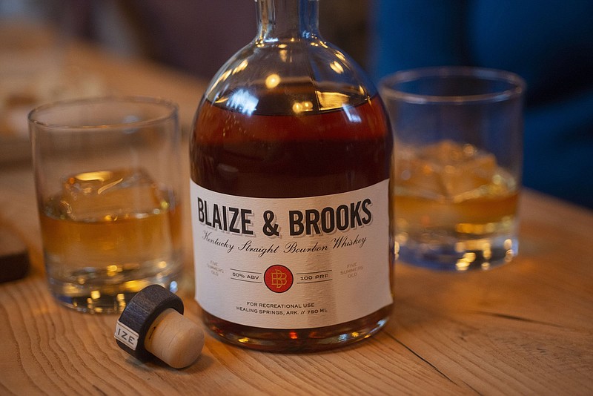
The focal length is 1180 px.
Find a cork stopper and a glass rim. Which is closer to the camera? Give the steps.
Cork stopper: pixel (158, 328), depth ≈ 54.0 cm
Glass rim: pixel (104, 101), depth ≈ 65.7 cm
Depths: 54.0 < 65.7
Closer to the camera: cork stopper
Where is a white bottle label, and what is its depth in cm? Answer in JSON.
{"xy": [291, 257], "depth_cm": 53.5}
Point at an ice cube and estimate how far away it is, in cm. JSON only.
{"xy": [110, 195], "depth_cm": 60.6}
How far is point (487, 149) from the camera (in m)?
0.665
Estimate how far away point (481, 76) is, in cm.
68.8
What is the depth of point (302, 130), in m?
0.533
